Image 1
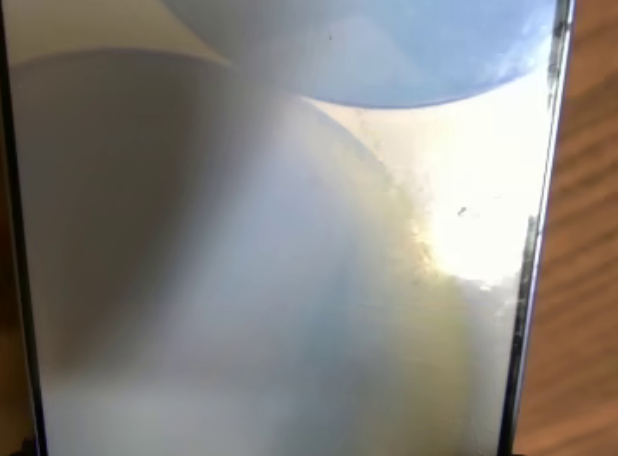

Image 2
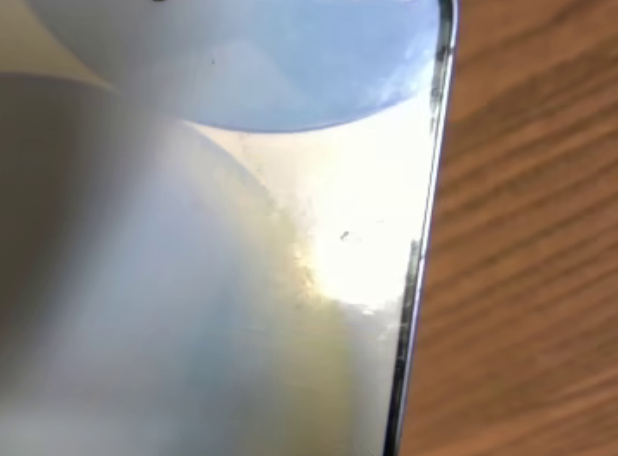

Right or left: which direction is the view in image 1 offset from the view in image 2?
Left
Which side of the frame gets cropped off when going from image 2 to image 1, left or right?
Right
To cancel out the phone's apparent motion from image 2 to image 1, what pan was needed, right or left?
Right
